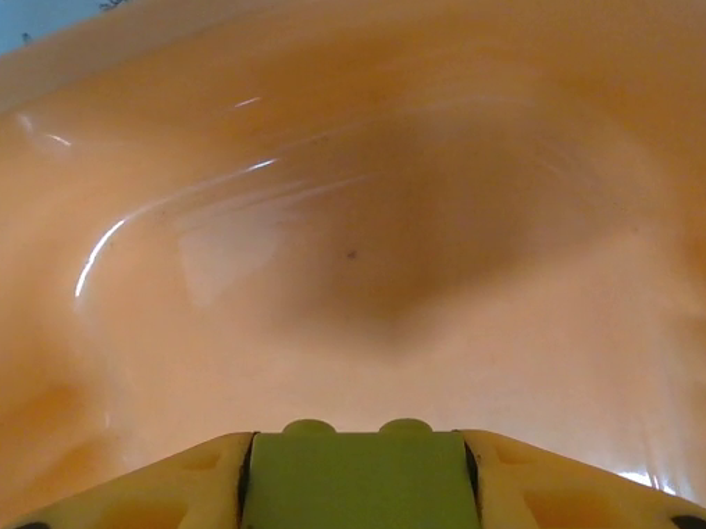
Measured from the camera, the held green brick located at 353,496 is 0.08 m away.
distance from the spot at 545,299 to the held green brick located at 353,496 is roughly 0.06 m
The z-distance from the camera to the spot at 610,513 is 0.07 m.
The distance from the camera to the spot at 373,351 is 0.12 m.
